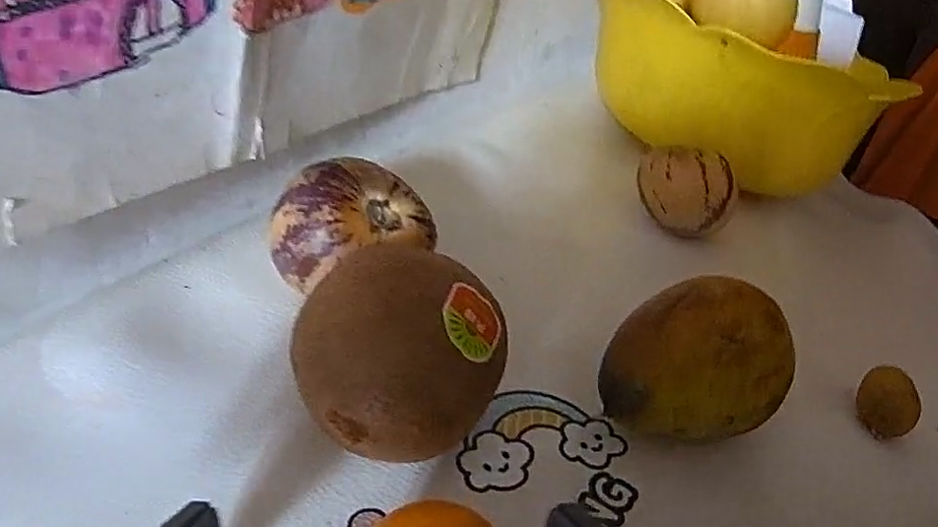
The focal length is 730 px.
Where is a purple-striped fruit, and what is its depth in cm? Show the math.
Location: (352, 224)
Edges: (268, 244), (415, 191)
Span in pixels = √((415 - 268)² + (244 - 191)²) = 156 px
Physical span ≈ 5.1 cm
Distance = focal length × physical span / span in pixels = 730 × 5.1 / 156 = 23.9 cm
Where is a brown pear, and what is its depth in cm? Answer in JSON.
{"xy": [699, 359], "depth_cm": 19.8}
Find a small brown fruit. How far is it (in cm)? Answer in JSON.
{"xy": [889, 403], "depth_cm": 23.7}
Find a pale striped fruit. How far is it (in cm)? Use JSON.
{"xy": [687, 194], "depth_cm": 31.6}
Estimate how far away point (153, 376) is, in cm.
20.7
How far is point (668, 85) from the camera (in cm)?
35.4
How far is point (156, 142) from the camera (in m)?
0.210
